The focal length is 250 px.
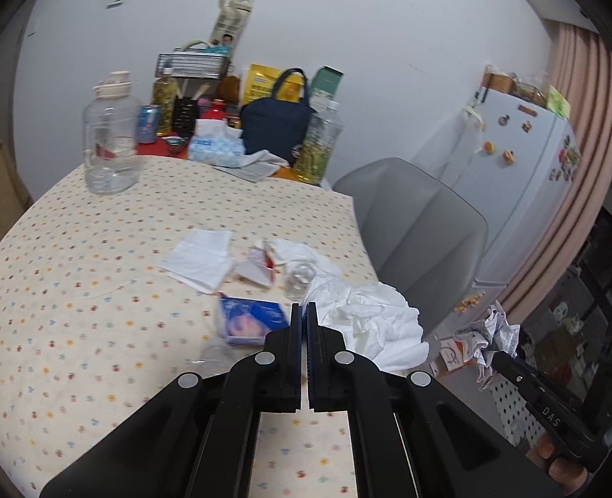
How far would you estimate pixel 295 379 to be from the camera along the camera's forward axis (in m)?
0.072

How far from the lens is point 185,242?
0.326 meters

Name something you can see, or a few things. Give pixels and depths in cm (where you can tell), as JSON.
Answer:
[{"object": "blue packet", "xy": [251, 317], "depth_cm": 23.1}, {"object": "flat white napkin", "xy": [199, 258], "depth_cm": 30.2}, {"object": "red-and-white carton", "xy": [261, 268], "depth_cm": 29.7}, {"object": "floral tablecloth", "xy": [82, 272]}, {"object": "white tissue wad", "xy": [374, 328], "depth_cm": 13.2}]

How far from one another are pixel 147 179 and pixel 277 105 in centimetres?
40.0

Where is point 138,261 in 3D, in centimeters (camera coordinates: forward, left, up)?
(26.8, 22.0, -1.7)

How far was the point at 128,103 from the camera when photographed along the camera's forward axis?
28.9cm

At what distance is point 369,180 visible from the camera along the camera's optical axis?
26.71 inches

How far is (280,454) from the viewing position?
16.1 cm

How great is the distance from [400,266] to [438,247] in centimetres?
12.2

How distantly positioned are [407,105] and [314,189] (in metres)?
0.750

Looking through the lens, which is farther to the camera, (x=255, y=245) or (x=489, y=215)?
(x=489, y=215)

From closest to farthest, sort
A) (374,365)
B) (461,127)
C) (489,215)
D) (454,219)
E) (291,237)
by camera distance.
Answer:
(374,365) → (291,237) → (454,219) → (489,215) → (461,127)

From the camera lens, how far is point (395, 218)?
66.4cm

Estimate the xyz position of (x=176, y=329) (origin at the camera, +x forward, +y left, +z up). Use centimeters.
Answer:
(22.6, 13.7, -8.5)

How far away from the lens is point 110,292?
0.218 m

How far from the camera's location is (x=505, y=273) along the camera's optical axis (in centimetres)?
94.9

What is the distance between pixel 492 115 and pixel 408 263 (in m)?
0.924

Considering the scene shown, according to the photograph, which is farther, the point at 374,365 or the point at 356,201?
the point at 356,201
